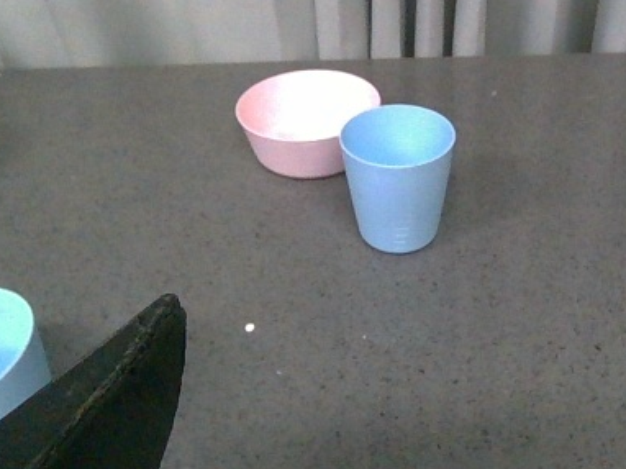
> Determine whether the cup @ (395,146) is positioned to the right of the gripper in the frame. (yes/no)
no
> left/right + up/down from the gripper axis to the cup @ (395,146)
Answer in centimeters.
1.1cm left, 15.4cm down
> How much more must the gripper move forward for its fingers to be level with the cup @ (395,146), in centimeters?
around 33.6cm
